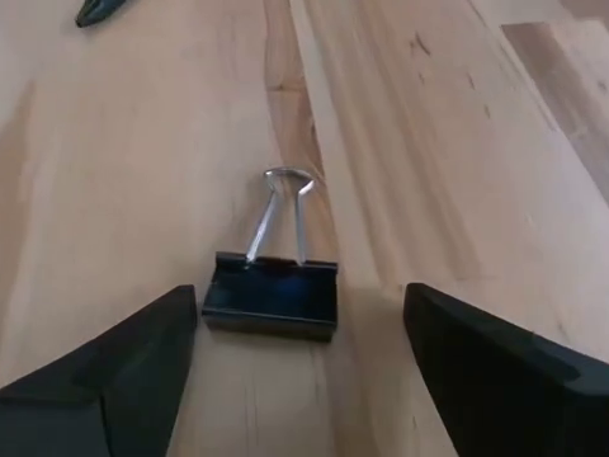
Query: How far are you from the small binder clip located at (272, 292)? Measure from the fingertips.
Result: It measures 1.4 cm.
